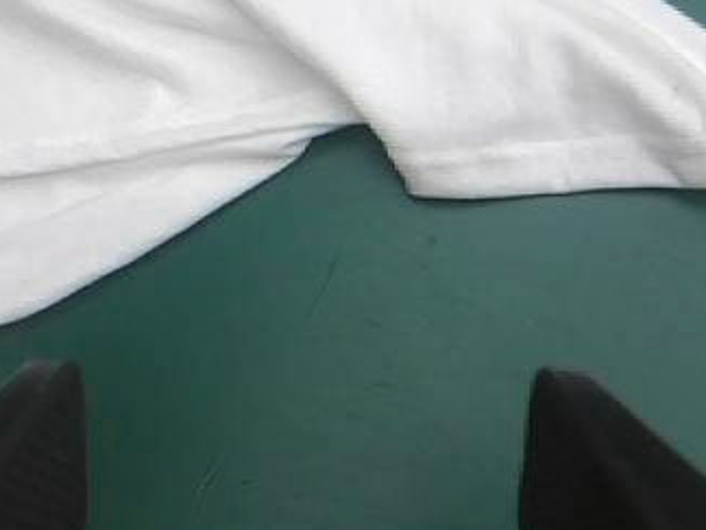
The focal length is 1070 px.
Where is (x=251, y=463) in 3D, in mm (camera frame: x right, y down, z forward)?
(-35, 68, 378)

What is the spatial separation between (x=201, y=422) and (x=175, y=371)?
20 mm

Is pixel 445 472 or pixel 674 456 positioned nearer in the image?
pixel 674 456

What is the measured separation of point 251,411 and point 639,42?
0.620 ft

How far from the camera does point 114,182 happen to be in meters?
0.405

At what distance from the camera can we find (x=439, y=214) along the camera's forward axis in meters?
0.392

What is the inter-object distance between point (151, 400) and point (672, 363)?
0.179 m

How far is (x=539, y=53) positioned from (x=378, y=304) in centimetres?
10.7

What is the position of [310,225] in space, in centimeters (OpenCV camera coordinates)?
(-1.6, -1.4, 39.7)

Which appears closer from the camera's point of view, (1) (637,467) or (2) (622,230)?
(1) (637,467)

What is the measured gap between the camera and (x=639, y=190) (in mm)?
386

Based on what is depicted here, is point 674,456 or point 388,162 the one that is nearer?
point 674,456

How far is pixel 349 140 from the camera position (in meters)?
0.404

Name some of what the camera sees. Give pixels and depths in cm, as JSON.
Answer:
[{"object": "T-shirt", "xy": [101, 46], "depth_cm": 41.1}]

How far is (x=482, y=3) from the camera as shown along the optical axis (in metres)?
0.393

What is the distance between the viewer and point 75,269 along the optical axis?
1.308ft

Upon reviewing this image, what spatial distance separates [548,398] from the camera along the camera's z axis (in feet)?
0.381

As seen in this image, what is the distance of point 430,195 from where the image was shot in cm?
39.0
